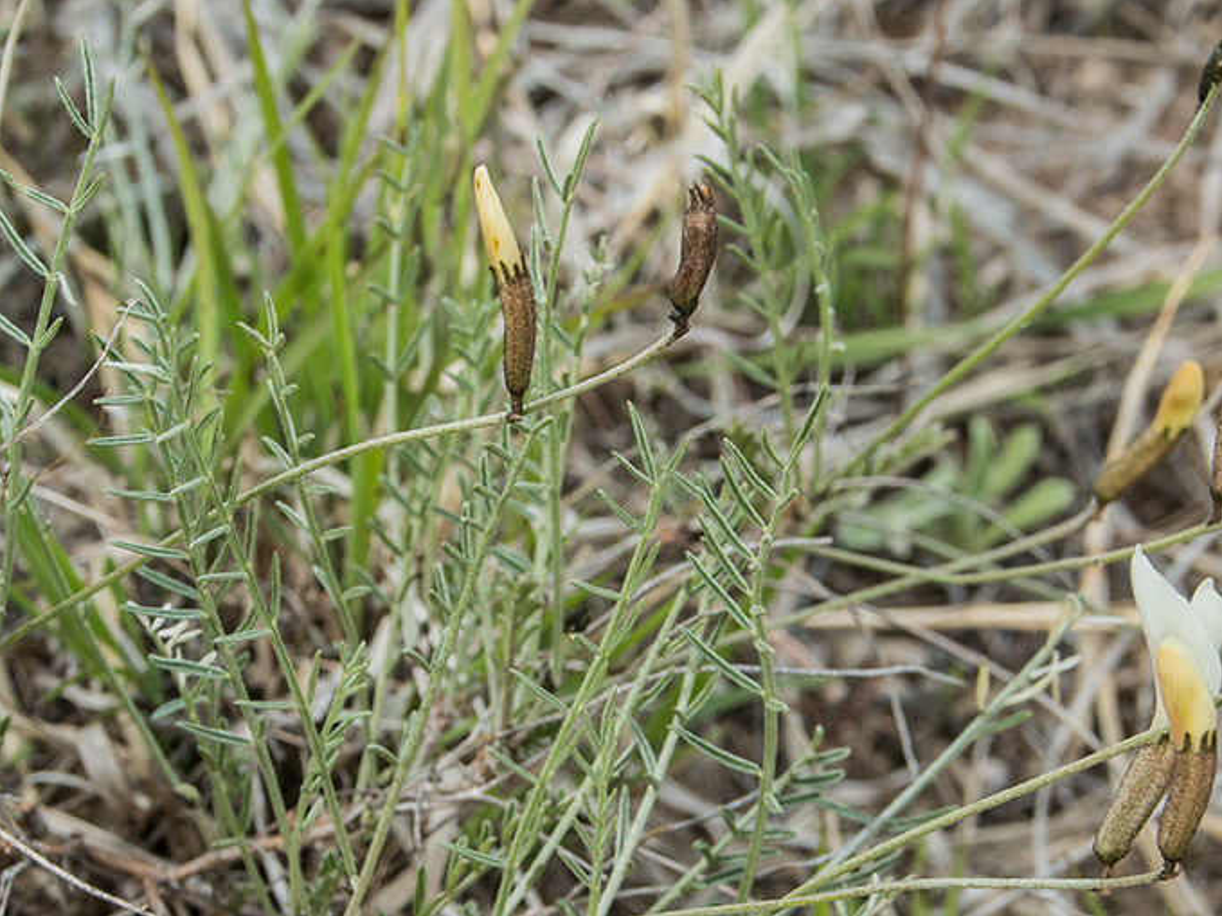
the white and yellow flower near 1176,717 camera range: 21 cm.
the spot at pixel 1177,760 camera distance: 21 cm.
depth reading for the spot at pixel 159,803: 29 cm.
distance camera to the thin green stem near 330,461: 23 cm.
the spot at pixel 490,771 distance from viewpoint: 28 cm.
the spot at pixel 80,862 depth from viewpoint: 29 cm.
